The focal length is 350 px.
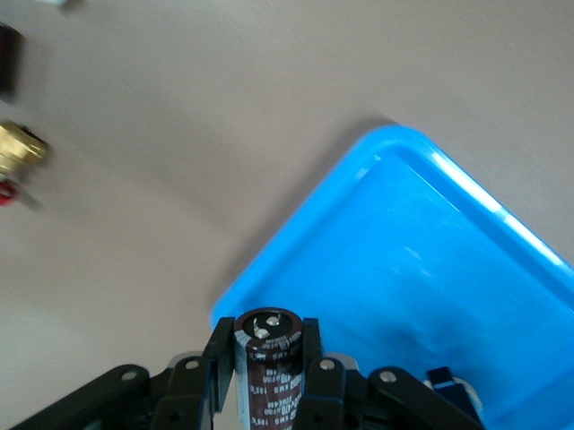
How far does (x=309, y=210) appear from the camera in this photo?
28.5 cm

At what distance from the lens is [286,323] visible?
0.490ft

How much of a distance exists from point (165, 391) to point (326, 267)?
0.757 feet

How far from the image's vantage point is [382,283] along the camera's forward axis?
32.7 centimetres

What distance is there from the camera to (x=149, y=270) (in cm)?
35.9

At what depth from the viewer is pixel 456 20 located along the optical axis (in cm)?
26.2

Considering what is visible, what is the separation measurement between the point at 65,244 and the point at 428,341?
0.38 metres

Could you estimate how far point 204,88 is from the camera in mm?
299

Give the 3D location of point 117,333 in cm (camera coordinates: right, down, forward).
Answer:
(-19.4, 13.0, 38.9)

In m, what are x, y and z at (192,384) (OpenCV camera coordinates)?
(-0.030, 0.051, 0.105)

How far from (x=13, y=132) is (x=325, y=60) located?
0.29 m

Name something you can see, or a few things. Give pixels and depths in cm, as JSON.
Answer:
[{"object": "dark brown electrolytic capacitor", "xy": [270, 381], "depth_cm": 13.7}]

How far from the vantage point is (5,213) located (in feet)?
1.18

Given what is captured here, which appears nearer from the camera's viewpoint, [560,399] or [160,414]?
[160,414]

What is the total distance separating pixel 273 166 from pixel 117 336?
0.27 metres

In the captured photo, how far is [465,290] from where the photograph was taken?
31.9 cm

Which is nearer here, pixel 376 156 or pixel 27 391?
pixel 376 156

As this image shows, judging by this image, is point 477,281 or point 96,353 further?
point 96,353
